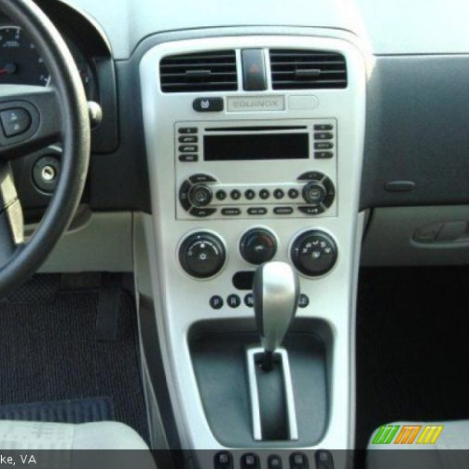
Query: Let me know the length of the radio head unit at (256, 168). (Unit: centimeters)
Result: 19.1 cm
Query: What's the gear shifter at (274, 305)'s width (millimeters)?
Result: 48 mm
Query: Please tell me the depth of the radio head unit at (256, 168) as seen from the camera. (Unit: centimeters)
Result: 133.9 cm
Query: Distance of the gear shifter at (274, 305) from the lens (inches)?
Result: 49.0 in
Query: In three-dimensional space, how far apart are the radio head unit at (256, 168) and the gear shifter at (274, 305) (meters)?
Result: 0.183 m
